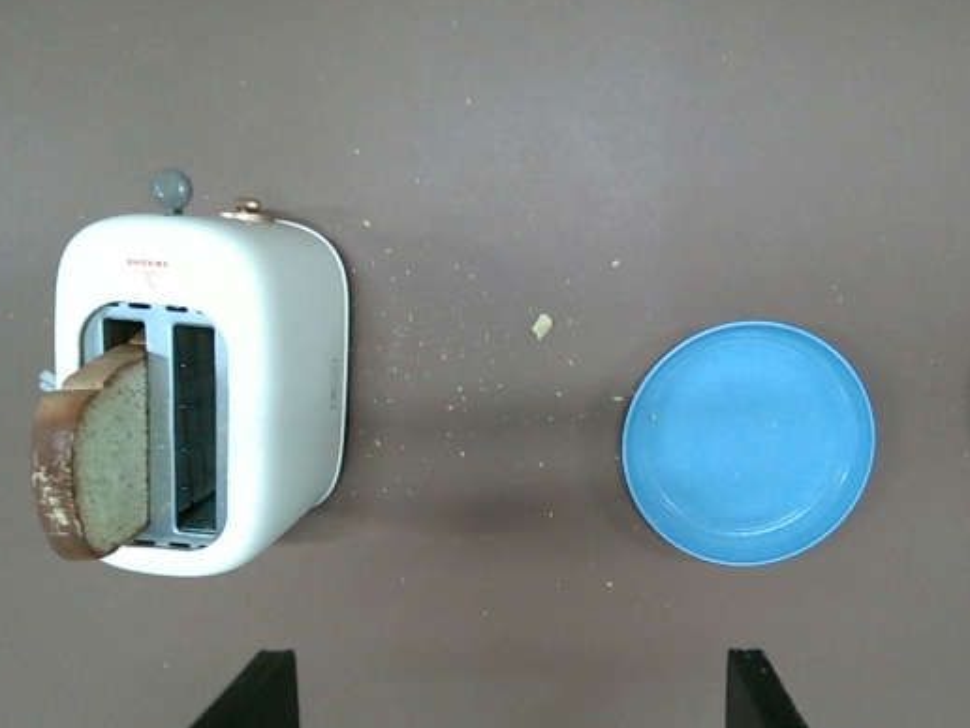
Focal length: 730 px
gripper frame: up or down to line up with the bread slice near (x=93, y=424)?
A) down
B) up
B
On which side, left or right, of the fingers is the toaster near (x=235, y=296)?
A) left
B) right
A
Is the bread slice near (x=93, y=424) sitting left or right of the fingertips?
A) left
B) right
A
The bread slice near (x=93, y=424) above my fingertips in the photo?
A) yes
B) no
A
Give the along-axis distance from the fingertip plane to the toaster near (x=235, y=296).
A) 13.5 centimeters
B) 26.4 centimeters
B
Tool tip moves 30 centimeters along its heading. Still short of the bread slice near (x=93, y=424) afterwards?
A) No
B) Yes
A
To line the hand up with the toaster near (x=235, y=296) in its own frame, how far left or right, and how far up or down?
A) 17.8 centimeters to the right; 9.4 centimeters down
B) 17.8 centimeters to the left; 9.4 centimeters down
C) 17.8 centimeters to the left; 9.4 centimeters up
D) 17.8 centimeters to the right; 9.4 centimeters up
C
